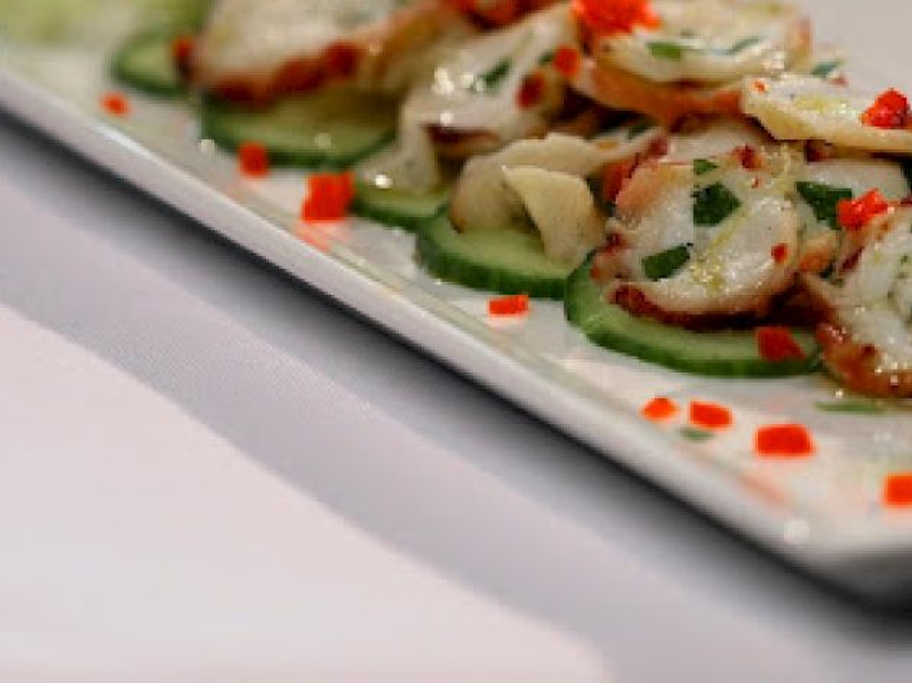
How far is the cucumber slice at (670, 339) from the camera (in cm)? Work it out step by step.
Edges: (563, 297), (816, 371)
True span ≈ 4.0 cm
Apparent span = √((816 − 563)² + (371 − 297)²) = 264 px
Focal length ≈ 4180 px
Depth = focal length × true span / apparent span = 4180 × 4.0 / 264 = 63.3 cm
